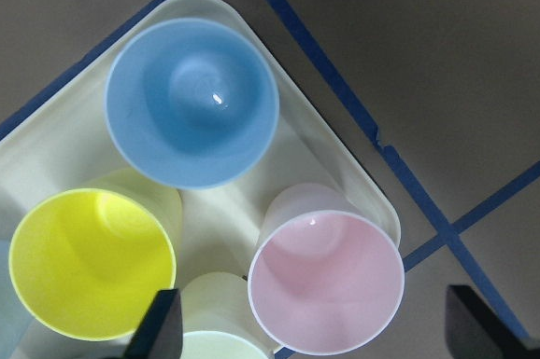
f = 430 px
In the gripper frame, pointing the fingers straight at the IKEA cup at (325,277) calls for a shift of 1.8 cm to the right and 4.3 cm down.
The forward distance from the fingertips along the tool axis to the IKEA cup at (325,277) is 11.3 cm.
